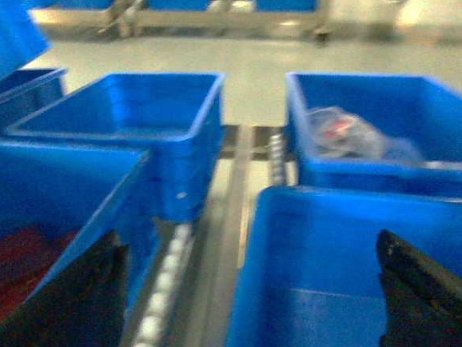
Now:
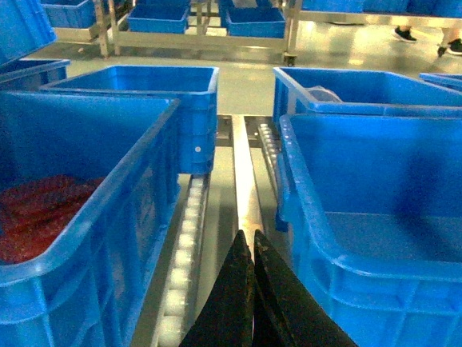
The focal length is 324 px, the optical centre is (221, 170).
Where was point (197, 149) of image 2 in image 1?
[181, 195]
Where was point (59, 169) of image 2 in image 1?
[33, 217]
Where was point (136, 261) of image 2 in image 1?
out of view
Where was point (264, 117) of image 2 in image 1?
[277, 128]
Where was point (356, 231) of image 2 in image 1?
[352, 325]
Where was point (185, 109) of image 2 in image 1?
[164, 154]
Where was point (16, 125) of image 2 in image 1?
out of view
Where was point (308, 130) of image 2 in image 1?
[295, 208]
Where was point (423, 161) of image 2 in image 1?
[445, 248]
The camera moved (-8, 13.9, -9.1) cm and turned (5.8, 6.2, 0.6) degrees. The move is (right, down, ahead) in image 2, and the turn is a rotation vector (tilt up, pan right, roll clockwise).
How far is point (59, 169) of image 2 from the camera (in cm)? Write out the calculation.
Match in image 1: (33, 217)
Lens distortion: small
Corrected for the turn = (33, 217) rotated by (-5.8, -6.2, -0.6) degrees = (-21, 258)
Shift in y = 258 - 169 = 89 px
Pixels from centre = 258 - 170 = 88 px
Depth = (focal length * move down - pixels from centre * move ahead) / shift = (324 * 13.9 - 88 * (-9.1)) / 89 = (4503.6 - (-800.8)) / 89 = 5304.4 / 89 = 59.6 cm
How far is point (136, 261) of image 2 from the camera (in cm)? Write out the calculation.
Match in image 1: out of view, so can't triangulate
Estimated depth ~ 31.8 cm
